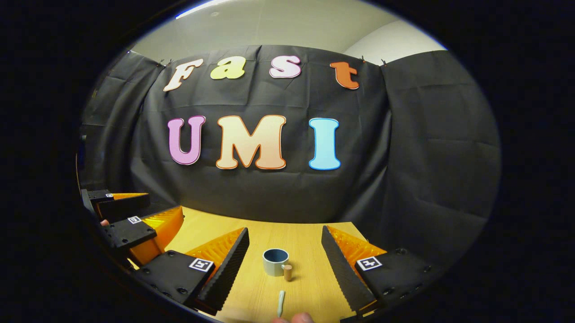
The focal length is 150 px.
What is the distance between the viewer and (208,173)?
689 mm

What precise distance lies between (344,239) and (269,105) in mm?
737

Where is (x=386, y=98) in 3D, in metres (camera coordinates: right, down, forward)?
(0.679, -0.527, 0.712)

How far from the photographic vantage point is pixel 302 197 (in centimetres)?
73.9

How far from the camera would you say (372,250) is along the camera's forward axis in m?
0.082

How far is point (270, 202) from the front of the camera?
736 mm

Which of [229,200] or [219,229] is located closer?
[219,229]

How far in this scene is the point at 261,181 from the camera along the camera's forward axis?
2.350 feet

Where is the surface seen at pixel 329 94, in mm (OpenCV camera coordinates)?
(237, -457, 708)

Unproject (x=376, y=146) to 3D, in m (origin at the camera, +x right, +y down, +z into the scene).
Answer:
(0.527, -0.128, 0.739)

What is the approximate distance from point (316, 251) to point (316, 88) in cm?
92.1

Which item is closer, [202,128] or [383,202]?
[202,128]

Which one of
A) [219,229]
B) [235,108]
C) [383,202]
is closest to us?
[219,229]

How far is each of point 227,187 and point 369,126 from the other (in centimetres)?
88.7

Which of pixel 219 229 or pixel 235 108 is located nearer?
pixel 219 229

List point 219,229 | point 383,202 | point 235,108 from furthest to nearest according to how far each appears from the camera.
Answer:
point 383,202
point 235,108
point 219,229

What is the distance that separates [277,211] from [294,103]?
66.9 cm

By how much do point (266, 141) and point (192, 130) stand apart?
41.2cm

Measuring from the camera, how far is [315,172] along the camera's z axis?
2.374 feet

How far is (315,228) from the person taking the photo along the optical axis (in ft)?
2.184

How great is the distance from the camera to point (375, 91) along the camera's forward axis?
0.719 meters

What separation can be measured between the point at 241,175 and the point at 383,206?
2.917ft

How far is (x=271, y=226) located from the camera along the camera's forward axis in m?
0.667
